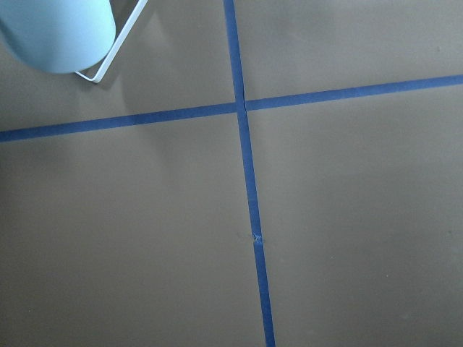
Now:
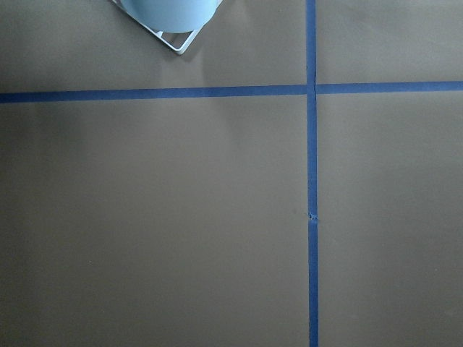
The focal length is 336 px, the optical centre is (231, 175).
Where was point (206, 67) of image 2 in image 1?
[127, 94]
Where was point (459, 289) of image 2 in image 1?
[412, 292]
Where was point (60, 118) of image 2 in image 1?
out of view
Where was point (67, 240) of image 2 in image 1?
[1, 291]
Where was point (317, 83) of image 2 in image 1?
[247, 99]
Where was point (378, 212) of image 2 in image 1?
[324, 225]
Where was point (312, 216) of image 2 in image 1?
[257, 237]
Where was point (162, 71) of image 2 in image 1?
[79, 103]
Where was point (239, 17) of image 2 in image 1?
[155, 38]
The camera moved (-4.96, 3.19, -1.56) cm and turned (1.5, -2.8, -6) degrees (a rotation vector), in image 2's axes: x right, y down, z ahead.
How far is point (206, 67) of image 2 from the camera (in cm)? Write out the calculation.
In image 1: (127, 94)
Lens distortion: small
Corrected for the turn = (127, 94) rotated by (-1.5, 2.8, 6) degrees = (154, 95)
Shift in x = 154 - 206 = -52 px
Pixels from centre = 154 - 231 = -77 px
Depth = (focal length * move right - pixels from centre * move ahead) / shift = (336 * (-4.96) - (-77) * (-1.56)) / (-52) = (-1666.56 - 120.12) / (-52) = -1786.68 / (-52) = 34.4 cm
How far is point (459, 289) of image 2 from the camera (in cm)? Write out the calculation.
In image 1: (412, 292)
Lens distortion: small
Corrected for the turn = (412, 292) rotated by (-1.5, 2.8, 6) degrees = (421, 325)
Shift in x = 421 - 459 = -38 px
Pixels from centre = 421 - 231 = 190 px
Depth = (focal length * move right - pixels from centre * move ahead) / shift = (336 * (-4.96) - 190 * (-1.56)) / (-38) = (-1666.56 - (-296.4)) / (-38) = -1370.16 / (-38) = 36.1 cm
